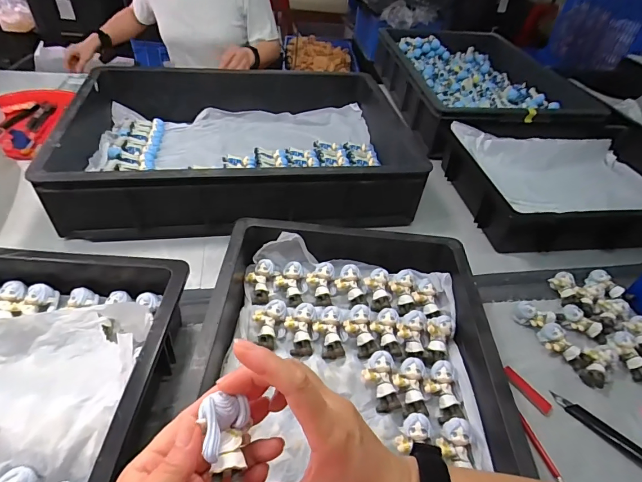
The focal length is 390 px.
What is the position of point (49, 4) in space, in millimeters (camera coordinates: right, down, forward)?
(-1345, -1171, 1910)

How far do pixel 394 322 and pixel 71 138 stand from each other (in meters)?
0.570

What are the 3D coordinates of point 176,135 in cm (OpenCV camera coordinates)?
(-30.0, -21.8, 80.1)

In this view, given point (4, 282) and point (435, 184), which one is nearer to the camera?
point (4, 282)

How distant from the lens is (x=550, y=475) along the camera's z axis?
15.65 inches

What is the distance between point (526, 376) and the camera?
1.633 feet

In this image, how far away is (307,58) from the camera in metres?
2.095

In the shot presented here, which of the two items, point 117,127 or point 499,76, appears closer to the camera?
point 117,127

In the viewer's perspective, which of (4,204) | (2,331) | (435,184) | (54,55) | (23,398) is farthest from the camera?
(54,55)

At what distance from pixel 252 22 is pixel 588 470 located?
3.995ft

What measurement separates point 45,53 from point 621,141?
181.7 cm

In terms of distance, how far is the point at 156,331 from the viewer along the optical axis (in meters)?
0.385

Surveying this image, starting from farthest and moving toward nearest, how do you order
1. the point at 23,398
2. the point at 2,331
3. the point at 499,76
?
the point at 499,76 → the point at 2,331 → the point at 23,398

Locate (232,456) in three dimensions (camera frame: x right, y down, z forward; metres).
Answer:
(-0.055, 0.134, 0.240)

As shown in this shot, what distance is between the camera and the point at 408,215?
0.673 metres

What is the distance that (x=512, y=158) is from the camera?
77.1cm

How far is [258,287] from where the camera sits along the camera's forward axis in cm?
50.8

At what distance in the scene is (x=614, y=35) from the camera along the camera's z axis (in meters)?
1.708

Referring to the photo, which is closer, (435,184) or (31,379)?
(31,379)

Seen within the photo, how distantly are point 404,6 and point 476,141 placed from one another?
133.9cm

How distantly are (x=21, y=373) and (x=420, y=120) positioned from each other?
2.772 ft

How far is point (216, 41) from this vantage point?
3.723 ft

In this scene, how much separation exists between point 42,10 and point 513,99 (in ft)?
7.369
